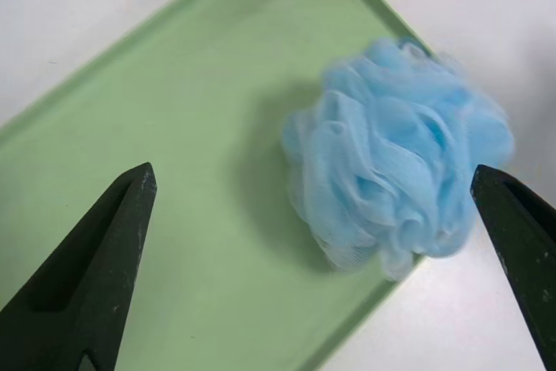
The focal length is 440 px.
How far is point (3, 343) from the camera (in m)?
0.068
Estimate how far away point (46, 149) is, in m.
0.305
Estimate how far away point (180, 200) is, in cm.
31.3
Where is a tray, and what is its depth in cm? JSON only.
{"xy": [175, 149], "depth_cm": 31.8}
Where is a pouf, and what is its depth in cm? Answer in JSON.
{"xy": [396, 155], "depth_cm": 22.8}
